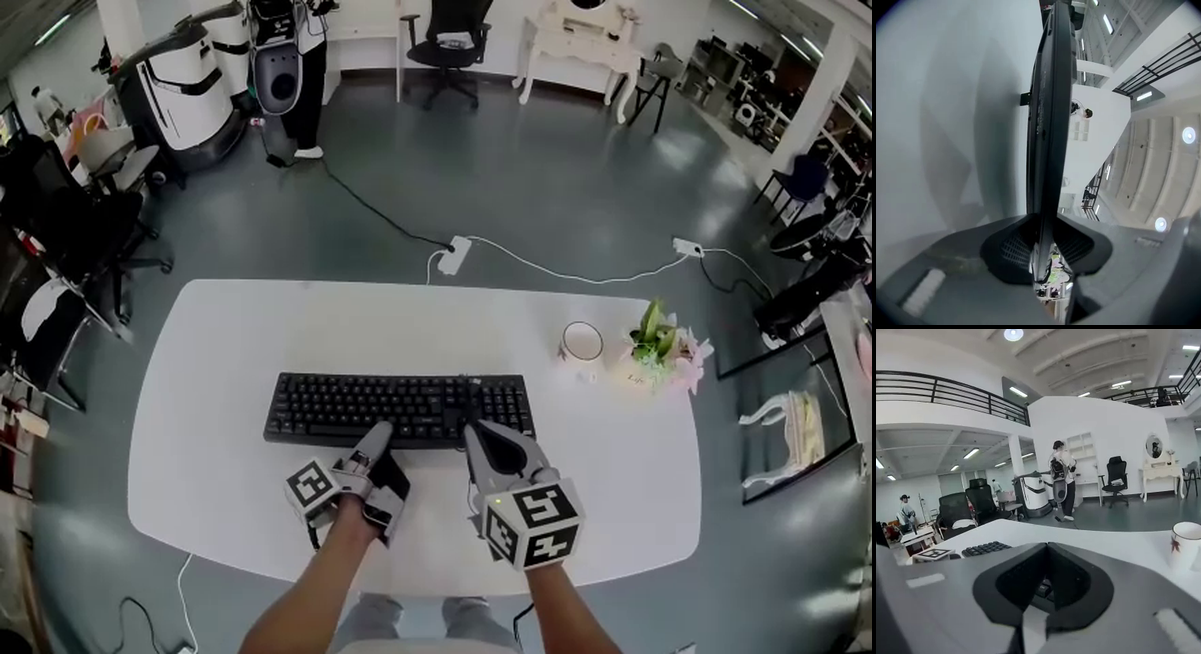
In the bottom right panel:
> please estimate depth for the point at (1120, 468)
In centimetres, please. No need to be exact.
~231 centimetres.
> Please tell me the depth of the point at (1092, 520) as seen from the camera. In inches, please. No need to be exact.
~77 inches.
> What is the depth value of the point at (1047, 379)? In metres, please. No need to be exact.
~4.55 metres.
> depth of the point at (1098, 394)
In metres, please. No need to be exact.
~4.97 metres.
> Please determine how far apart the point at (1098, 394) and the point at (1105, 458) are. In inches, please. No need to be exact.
~224 inches.
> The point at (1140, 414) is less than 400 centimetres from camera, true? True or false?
True.
